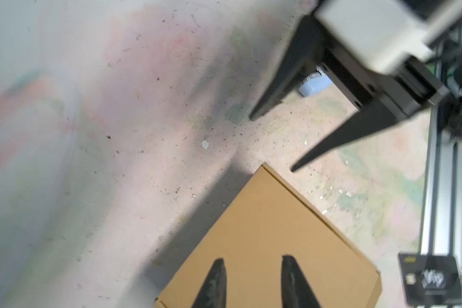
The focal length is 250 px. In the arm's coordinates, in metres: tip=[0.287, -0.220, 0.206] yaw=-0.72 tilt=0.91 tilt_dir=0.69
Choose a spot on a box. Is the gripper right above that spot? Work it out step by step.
Box: pixel (270, 224)
Spot straight below the gripper: (212, 254)
Error right in the image ~ 0.049 m
Error up in the image ~ 0.024 m
Image right, in the arm's axes = (cos(yaw), sin(yaw)) = (cos(-0.72), sin(-0.72)) = (0.752, -0.659)
Image up, in the arm's axes = (-sin(yaw), cos(yaw)) = (0.659, 0.752)
Move = error right * image right + error up * image up = 0.049 * (0.752, -0.659) + 0.024 * (0.659, 0.752) = (0.053, -0.014) m
New position = tip + move = (0.287, -0.220) + (0.053, -0.014) = (0.340, -0.234) m
Distance to move = sqrt(0.053**2 + (-0.014)**2) = 0.055 m
Lined up (within 0.02 m)? 0.055 >= 0.02, so no
